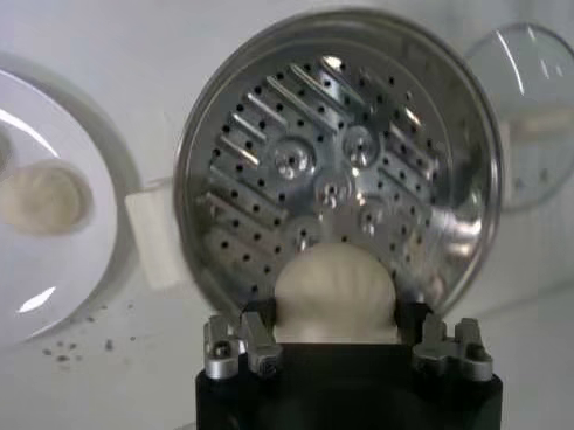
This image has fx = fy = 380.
The baozi at x=336, y=292 — depth? Spell it out. Answer: twenty-two centimetres
Is the perforated tray at x=331, y=177 more in the foreground than the spot at pixel x=84, y=123? Write 1 for yes and 0 for no. Answer: 1
Camera distance of the spot at pixel x=161, y=236? Spell it out. Answer: thirty centimetres
Looking at this photo, would you say the spot at pixel x=410, y=392 is nearer to the camera than the spot at pixel x=571, y=21? Write 1 for yes and 0 for no. Answer: 1
Estimate the camera's range to the spot at pixel x=368, y=361. Spell it out. Answer: fifteen centimetres
How far is the baozi at x=336, y=292 to the perforated tray at x=331, y=177? Spell it out. Answer: eighteen centimetres
Let me know the depth of the spot at pixel x=136, y=129. Spell it out. Answer: forty-seven centimetres
